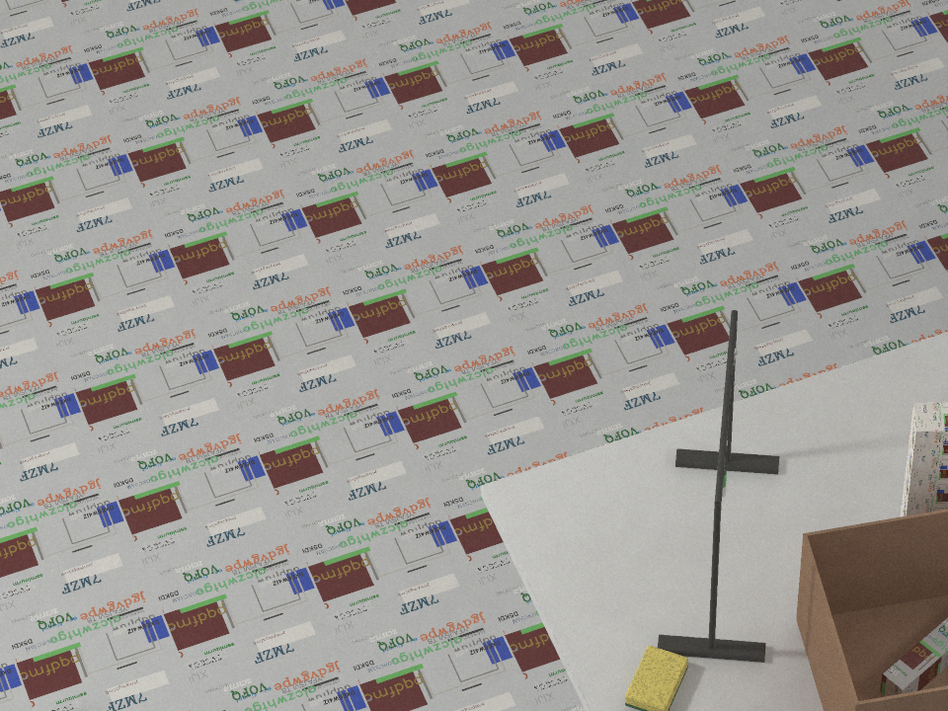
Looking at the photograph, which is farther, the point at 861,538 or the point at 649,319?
the point at 649,319

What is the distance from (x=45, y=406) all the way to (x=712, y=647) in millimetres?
1913

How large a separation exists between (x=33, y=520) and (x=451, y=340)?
89.2 cm

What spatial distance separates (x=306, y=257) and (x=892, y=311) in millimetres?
1169

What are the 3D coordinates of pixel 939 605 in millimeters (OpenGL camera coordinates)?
(699, -376, -4893)

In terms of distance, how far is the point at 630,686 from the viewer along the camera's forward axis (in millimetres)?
4794

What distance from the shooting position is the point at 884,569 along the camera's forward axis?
482.0cm

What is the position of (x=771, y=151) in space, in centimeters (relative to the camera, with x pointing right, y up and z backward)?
(60.9, 41.7, -666.9)

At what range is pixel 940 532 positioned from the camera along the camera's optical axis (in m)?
4.773

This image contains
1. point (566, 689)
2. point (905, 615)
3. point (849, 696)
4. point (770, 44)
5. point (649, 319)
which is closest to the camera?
point (849, 696)

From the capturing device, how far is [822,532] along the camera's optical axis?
471.8cm

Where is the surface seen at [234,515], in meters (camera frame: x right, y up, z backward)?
(-0.450, -0.302, -6.129)

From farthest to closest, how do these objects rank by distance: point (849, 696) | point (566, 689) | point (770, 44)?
point (770, 44) > point (566, 689) > point (849, 696)

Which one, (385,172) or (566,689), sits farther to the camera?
(385,172)

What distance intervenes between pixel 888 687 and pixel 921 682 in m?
0.053

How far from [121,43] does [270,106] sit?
14.76 inches

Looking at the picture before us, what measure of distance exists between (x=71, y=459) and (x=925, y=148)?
1.854 metres

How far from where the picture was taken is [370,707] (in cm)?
585.1

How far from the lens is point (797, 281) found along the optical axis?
6447 mm

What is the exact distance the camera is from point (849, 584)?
4.833 metres

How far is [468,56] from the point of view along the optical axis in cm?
686.6

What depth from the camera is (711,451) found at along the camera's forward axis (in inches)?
199.92
